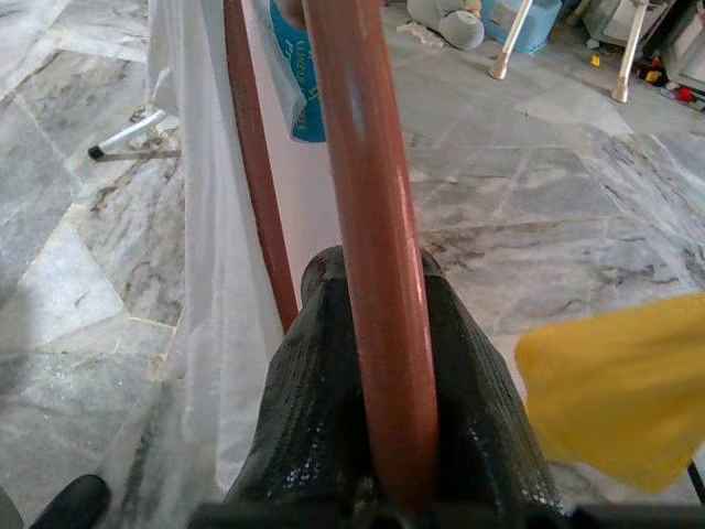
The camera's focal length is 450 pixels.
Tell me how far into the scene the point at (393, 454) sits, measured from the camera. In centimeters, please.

6.1 centimeters.

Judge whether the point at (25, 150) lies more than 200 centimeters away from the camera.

No.

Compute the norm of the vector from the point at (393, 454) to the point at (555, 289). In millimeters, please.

1132 millimeters.

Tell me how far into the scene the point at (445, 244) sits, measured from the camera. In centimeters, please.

110.6 centimeters.

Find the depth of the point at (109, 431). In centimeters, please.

75.7 centimeters.

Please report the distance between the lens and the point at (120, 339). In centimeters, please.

84.7 centimeters.

